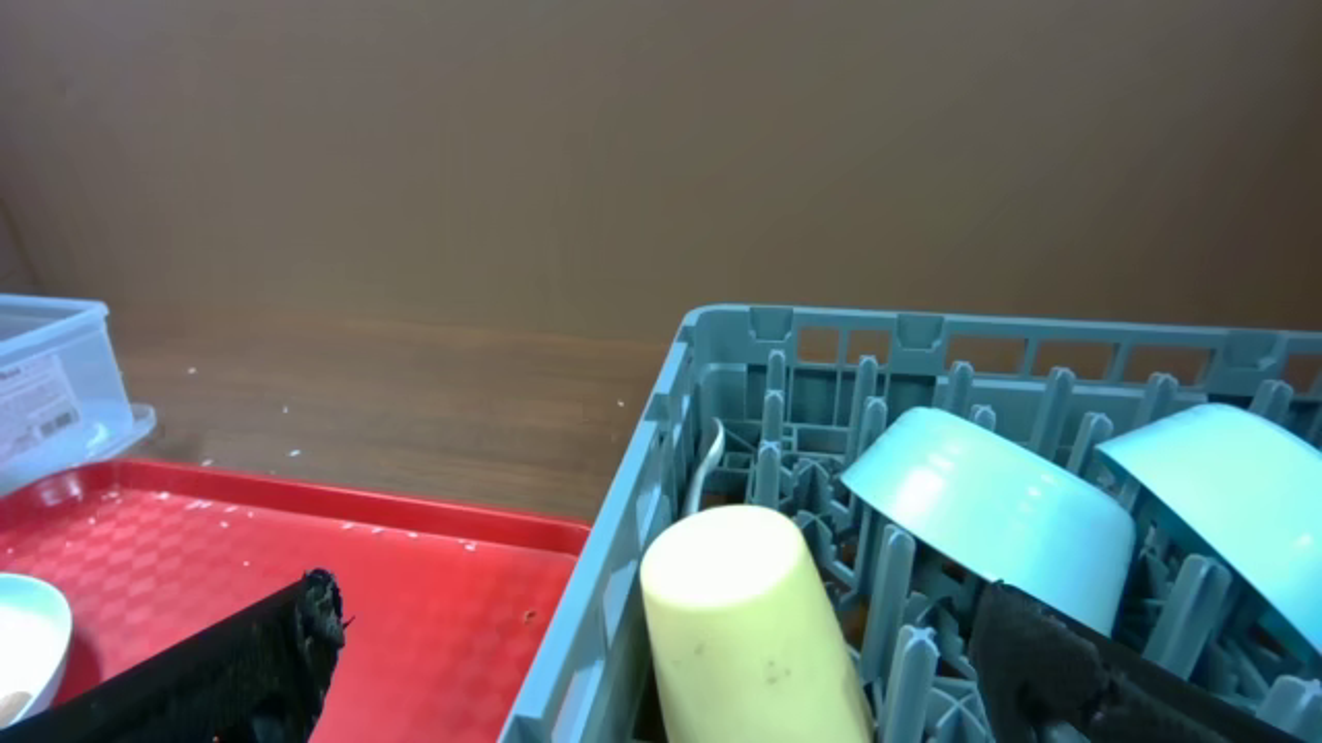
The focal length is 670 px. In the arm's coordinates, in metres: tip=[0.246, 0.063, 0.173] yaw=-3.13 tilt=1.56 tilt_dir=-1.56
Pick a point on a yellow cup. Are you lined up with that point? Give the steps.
Yellow cup: pixel (750, 653)
Spot straight below the gripper: below the picture
Gap right in the picture ≈ 0.027 m
Gap up in the picture ≈ 0.078 m
Picture right, in the arm's axes = (cos(yaw), sin(yaw)) = (cos(-3.13), sin(-3.13)) = (-1.000, -0.012)
Picture up, in the arm's axes = (-sin(yaw), cos(yaw)) = (0.012, -1.000)
Move = gap right × picture right + gap up × picture up = 0.027 × (-1.000, -0.012) + 0.078 × (0.012, -1.000) = (-0.026, -0.078) m
New position = tip + move = (0.246, 0.063) + (-0.026, -0.078) = (0.220, -0.015) m
Length of the move = √((-0.026)² + (-0.078)²) = 0.082 m
Lined up (within 0.02 m)? 0.082 ≥ 0.02, so no
